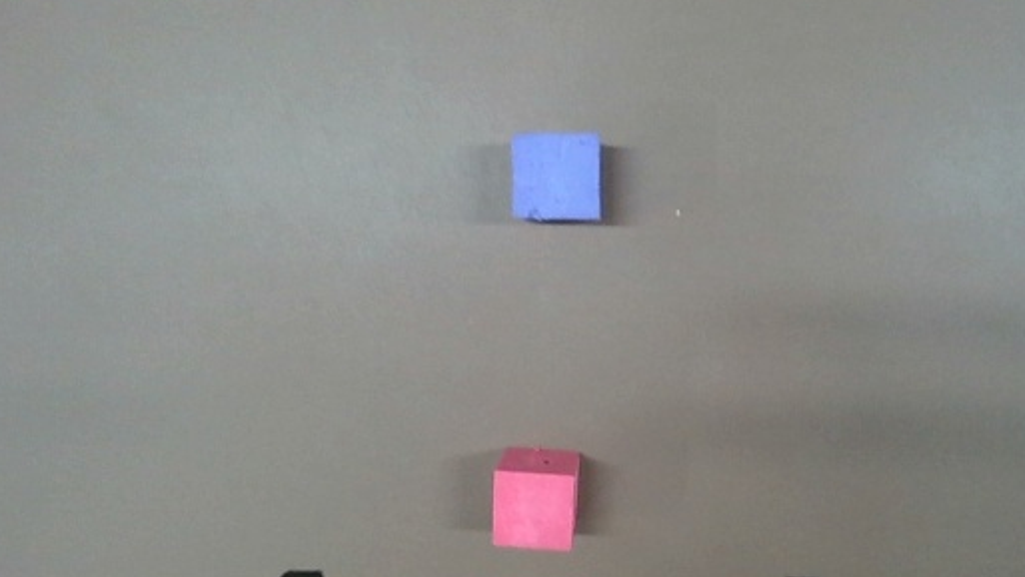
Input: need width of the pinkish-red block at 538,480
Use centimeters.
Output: 6.1 cm.
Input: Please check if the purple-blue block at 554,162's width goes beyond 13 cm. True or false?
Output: False.
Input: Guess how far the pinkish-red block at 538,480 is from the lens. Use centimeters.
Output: 56.8 cm.
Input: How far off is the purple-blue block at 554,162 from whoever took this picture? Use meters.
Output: 0.538 m.
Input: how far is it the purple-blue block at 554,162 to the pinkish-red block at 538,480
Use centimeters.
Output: 22.9 cm.
